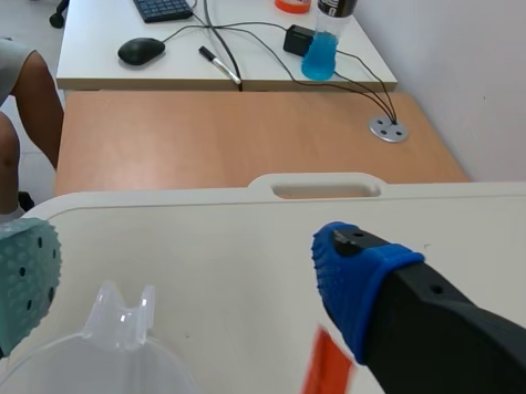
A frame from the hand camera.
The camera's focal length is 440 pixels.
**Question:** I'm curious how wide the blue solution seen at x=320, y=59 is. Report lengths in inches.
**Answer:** Looks like 2.2 inches.

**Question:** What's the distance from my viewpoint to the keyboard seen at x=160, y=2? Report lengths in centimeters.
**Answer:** 96.8 centimeters from the camera.

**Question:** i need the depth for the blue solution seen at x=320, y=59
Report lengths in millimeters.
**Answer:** 850 millimeters.

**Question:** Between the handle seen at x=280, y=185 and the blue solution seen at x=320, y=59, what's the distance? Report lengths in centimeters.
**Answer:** Approximately 55.5 centimeters.

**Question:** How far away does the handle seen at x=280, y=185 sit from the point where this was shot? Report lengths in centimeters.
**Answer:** Roughly 39.9 centimeters.

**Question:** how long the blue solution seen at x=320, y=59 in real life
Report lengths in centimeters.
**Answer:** It's about 8.8 centimeters long.

